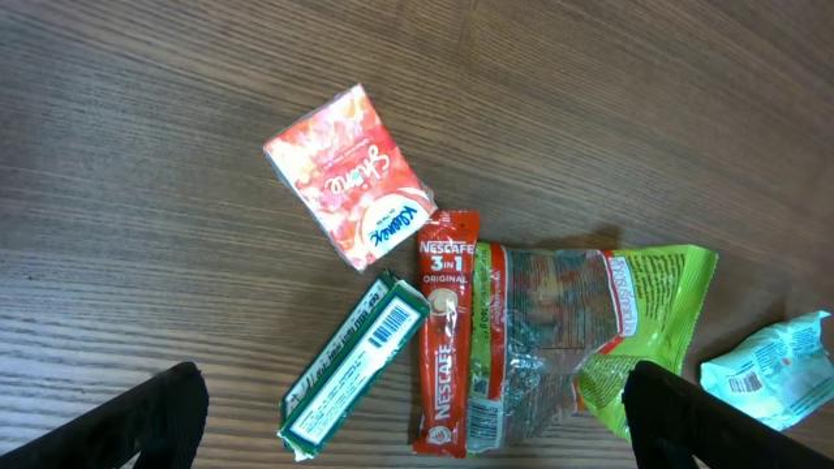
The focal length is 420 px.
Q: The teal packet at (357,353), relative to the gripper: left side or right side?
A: For the teal packet at (357,353), it's left.
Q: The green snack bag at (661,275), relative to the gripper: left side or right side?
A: For the green snack bag at (661,275), it's right.
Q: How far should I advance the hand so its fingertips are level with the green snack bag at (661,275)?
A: About 0.152 metres.
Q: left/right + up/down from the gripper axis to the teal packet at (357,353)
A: Move the gripper 0.029 metres left and 0.071 metres down.
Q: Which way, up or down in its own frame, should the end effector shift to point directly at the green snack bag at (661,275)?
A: It's down.
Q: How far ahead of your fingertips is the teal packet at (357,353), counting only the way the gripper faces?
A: 0.090 metres or so.
